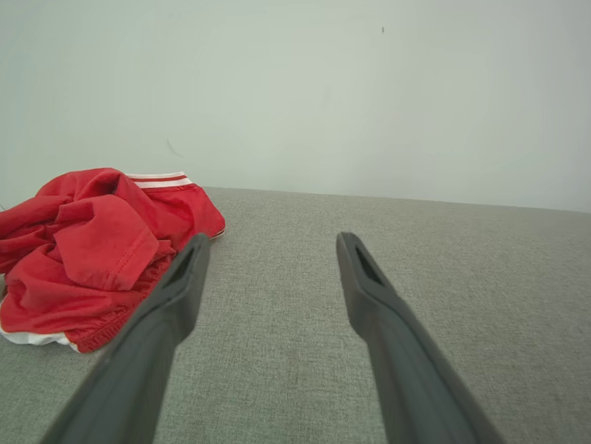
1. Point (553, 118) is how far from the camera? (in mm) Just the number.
579
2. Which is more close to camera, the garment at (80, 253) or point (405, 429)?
point (405, 429)
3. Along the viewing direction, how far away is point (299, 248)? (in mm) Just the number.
328
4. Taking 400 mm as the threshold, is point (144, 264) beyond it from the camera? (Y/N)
N
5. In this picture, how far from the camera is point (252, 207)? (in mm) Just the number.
412
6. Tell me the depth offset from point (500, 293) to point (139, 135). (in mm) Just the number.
313
